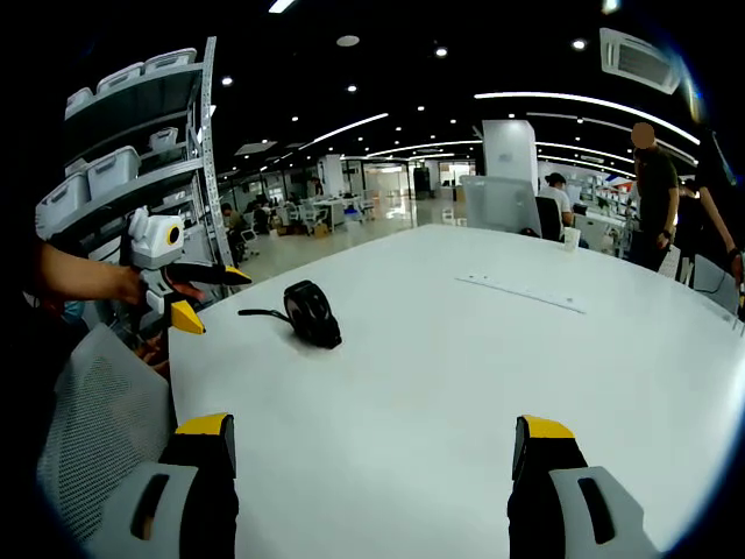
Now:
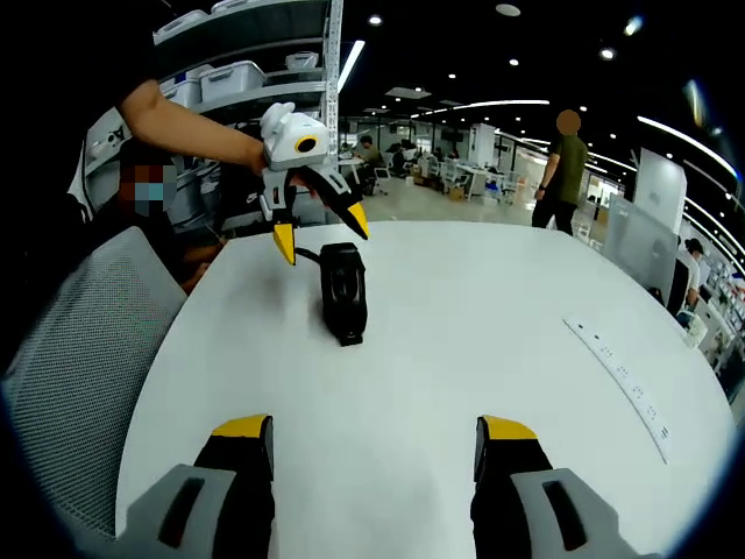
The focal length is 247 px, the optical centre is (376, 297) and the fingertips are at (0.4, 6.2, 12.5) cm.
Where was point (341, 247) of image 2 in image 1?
[296, 287]
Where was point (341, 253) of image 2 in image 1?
[298, 291]
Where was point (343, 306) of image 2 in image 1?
[321, 322]
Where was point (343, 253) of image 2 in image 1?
[299, 290]
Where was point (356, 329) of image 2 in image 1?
[336, 333]
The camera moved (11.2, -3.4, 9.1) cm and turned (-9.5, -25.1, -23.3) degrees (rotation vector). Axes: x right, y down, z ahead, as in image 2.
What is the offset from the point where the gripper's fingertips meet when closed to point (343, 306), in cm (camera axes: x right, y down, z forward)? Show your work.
Match in image 1: (321, 322)
Lens distortion: small
With the camera's turn undone = (321, 322) rotated by (9.5, 25.1, 23.3) degrees = (431, 280)
Shift in x = 431 − 343 = 88 px
Pixels from centre = 431 − 376 = 55 px
Depth = (focal length × move right − pixels from centre × move ahead) / shift = (247 × 11.2 − 55 × 9.1) / 88 = (2766.4 − 500.5) / 88 = 2265.9 / 88 = 25.7 cm
Right of the camera = (x − centre x) × depth / focal length = (343 − 376) × 25.7 / 247 = -3.4 cm
Down from the camera = (y − centre y) × depth / focal length = (306 − 297) × 25.7 / 247 = 0.9 cm
From the fingertips = (right, down, depth) − fingertips = (-3.4, 0.9, 25.7) − (0.4, 6.2, 12.5) = (-3.8, -5.3, 13.2) cm
Between the fingers? no
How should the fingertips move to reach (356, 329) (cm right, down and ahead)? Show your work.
Match in image 1: (336, 333)
Lens distortion: small
With the camera's turn undone = (336, 333) rotated by (9.5, 25.1, 23.3) degrees = (441, 296)
Shift in x = 441 − 356 = 85 px
Pixels from centre = 441 − 376 = 65 px
Depth = (focal length × move right − pixels from centre × move ahead) / shift = (247 × 11.2 − 65 × 9.1) / 85 = (2766.4 − 591.5) / 85 = 2174.9 / 85 = 25.6 cm
Right of the camera = (x − centre x) × depth / focal length = (356 − 376) × 25.6 / 247 = -2.1 cm
Down from the camera = (y − centre y) × depth / focal length = (329 − 297) × 25.6 / 247 = 3.3 cm
From the fingertips = (right, down, depth) − fingertips = (-2.1, 3.3, 25.6) − (0.4, 6.2, 12.5) = (-2.5, -2.9, 13.1) cm
Between the fingers? no
